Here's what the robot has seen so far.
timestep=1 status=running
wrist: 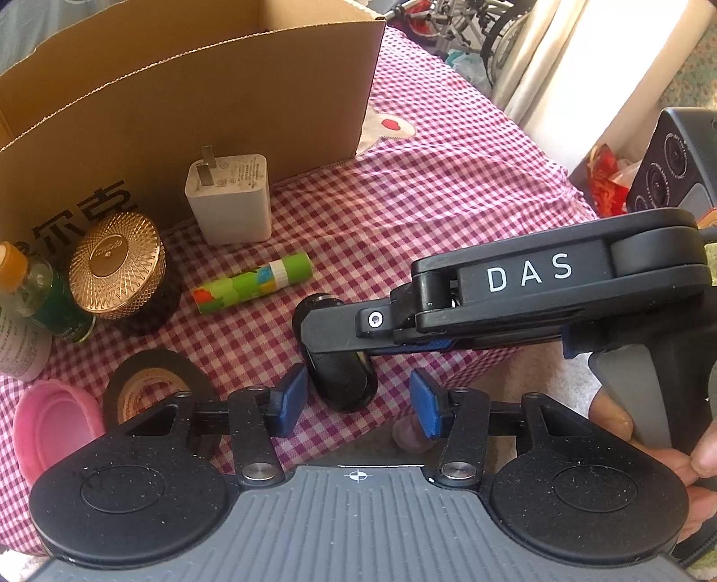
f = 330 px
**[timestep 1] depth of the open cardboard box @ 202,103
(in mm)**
124

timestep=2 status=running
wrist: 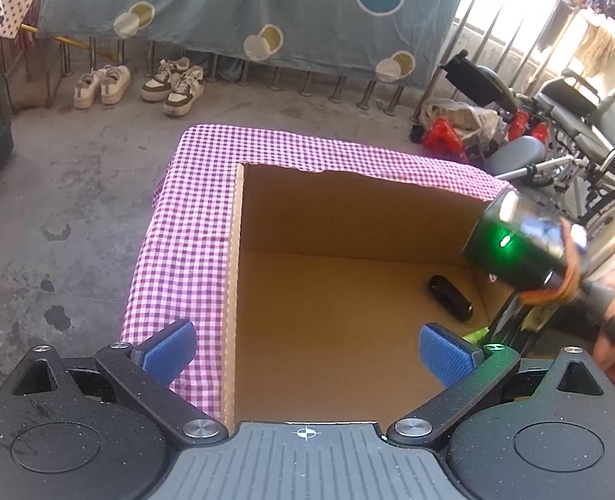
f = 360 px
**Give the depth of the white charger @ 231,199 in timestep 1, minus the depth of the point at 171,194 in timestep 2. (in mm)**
-214

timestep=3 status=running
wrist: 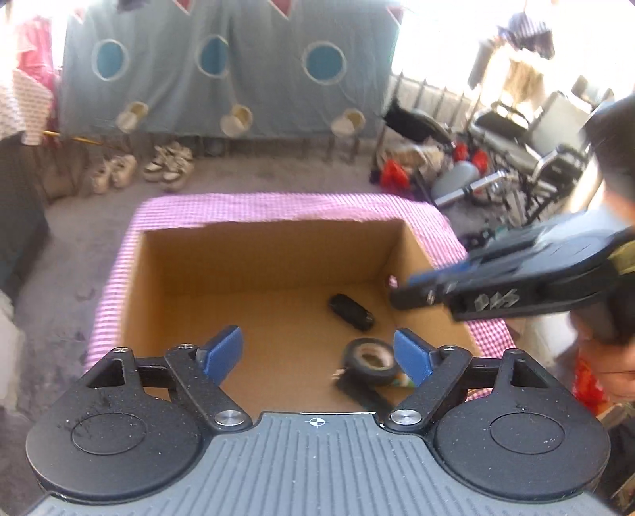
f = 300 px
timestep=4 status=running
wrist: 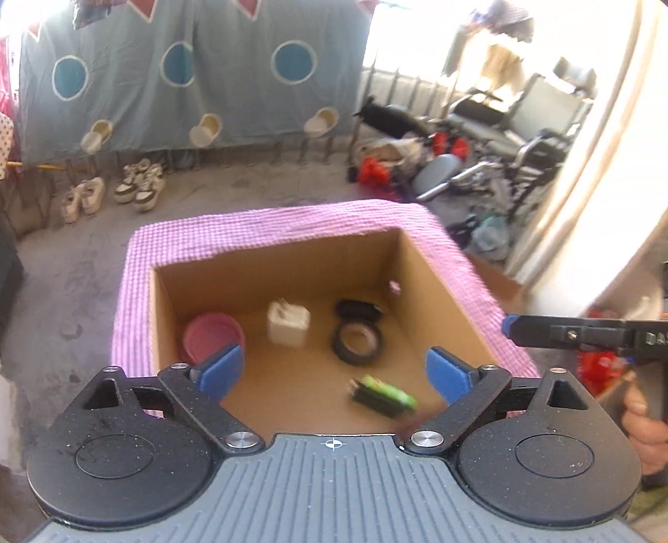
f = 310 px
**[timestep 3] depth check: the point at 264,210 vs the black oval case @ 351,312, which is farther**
point at 264,210

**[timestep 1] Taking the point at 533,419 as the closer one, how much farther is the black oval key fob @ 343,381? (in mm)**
68

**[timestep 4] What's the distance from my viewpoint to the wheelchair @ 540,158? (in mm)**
1026

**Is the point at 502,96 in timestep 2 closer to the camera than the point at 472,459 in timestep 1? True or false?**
False.

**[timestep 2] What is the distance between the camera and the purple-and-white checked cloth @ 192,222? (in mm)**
351

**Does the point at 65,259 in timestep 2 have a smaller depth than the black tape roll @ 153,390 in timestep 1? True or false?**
False.

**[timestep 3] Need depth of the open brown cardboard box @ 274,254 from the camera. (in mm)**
326

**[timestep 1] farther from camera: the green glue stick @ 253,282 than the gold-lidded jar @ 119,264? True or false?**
True.

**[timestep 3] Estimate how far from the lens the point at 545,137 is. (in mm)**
1082

